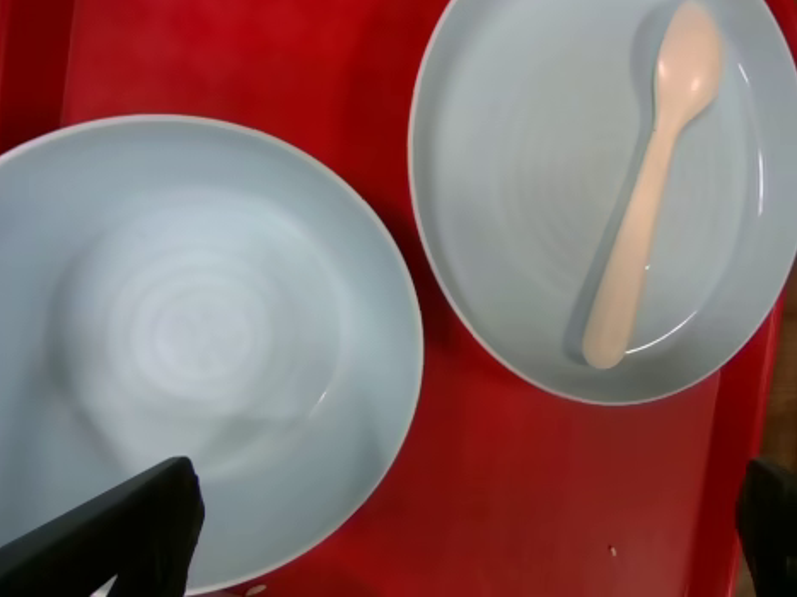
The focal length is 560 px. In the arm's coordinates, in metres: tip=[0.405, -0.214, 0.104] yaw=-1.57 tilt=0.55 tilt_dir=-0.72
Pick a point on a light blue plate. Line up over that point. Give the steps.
Light blue plate: at (531, 108)
Where the gripper would land: (371, 386)
Gap right in the image ≈ 0.066 m
Gap up in the image ≈ 0.099 m
Image right, in the arm's axes = (cos(yaw), sin(yaw)) = (cos(-1.57), sin(-1.57)) = (0.001, -1.000)
Image up, in the arm's axes = (-sin(yaw), cos(yaw)) = (1.000, 0.001)
Move = gap right · image right + gap up · image up = 0.066 · (0.001, -1.000) + 0.099 · (1.000, 0.001) = (0.099, -0.066) m
Goal = tip + move = (0.405, -0.214) + (0.099, -0.066) = (0.504, -0.280) m
Length of the move = √(0.099² + (-0.066)²) = 0.119 m
Already lined up (within 0.02 m)? 0.119 ≥ 0.02, so no
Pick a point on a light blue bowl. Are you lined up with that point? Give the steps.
Light blue bowl: at (174, 312)
Where the gripper would land: (371, 386)
Gap right in the image ≈ -0.057 m
Gap up in the image ≈ 0.022 m
Image right, in the arm's axes = (cos(yaw), sin(yaw)) = (cos(-1.57), sin(-1.57)) = (0.001, -1.000)
Image up, in the arm's axes = (-sin(yaw), cos(yaw)) = (1.000, 0.001)
Move = gap right · image right + gap up · image up = -0.057 · (0.001, -1.000) + 0.022 · (1.000, 0.001) = (0.022, 0.057) m
Goal = tip + move = (0.405, -0.214) + (0.022, 0.057) = (0.427, -0.157) m
Length of the move = √(0.022² + 0.057²) = 0.061 m
Lined up (within 0.02 m)? 0.061 ≥ 0.02, so no
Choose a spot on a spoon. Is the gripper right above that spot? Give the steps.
Spoon: at (690, 52)
Where the gripper would land: (371, 386)
Gap right in the image ≈ 0.136 m
Gap up in the image ≈ 0.128 m
Image right, in the arm's axes = (cos(yaw), sin(yaw)) = (cos(-1.57), sin(-1.57)) = (0.001, -1.000)
Image up, in the arm's axes = (-sin(yaw), cos(yaw)) = (1.000, 0.001)
Move = gap right · image right + gap up · image up = 0.136 · (0.001, -1.000) + 0.128 · (1.000, 0.001) = (0.128, -0.136) m
Goal = tip + move = (0.405, -0.214) + (0.128, -0.136) = (0.533, -0.350) m
Length of the move = √(0.128² + (-0.136)²) = 0.187 m
Lined up (within 0.02 m)? 0.187 ≥ 0.02, so no
